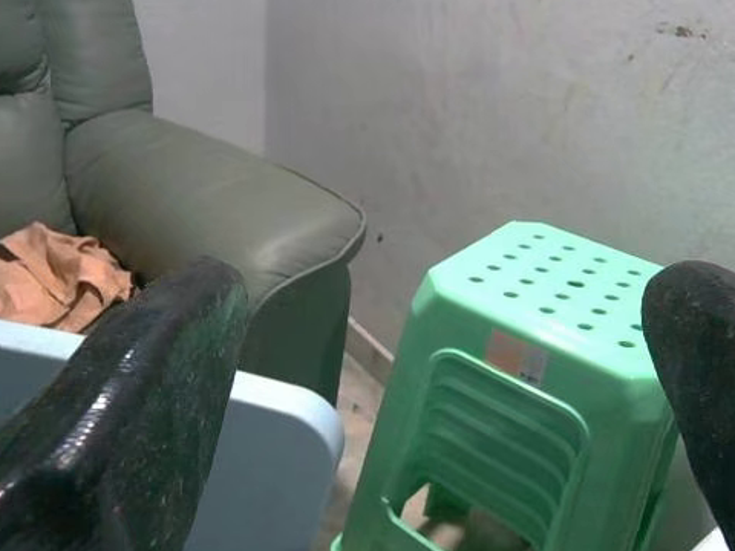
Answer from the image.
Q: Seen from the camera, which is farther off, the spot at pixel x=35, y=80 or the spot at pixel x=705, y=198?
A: The spot at pixel x=35, y=80.
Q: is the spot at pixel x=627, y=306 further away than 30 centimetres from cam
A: Yes.
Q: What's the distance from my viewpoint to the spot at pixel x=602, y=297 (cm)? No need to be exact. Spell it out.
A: Sixty-four centimetres.
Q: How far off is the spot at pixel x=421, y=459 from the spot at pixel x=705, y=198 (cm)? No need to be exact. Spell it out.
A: Forty-six centimetres.
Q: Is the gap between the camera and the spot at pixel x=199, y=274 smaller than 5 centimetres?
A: No.
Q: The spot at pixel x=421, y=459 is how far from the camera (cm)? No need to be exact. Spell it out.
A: Seventy-one centimetres.
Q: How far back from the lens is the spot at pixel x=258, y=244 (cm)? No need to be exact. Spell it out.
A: Seventy-five centimetres.
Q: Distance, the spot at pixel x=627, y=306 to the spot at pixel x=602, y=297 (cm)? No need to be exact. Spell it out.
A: Three centimetres.
